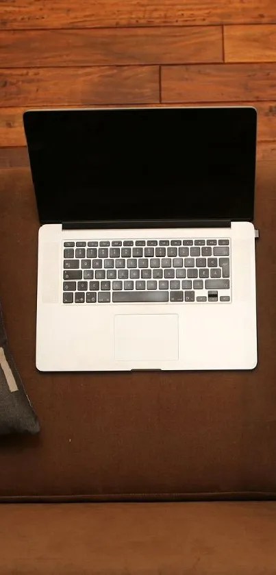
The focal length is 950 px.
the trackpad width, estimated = 0.10 metres
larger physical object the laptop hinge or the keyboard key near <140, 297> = the laptop hinge
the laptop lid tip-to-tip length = 0.35 metres
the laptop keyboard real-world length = 0.27 metres
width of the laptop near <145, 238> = 0.35 metres
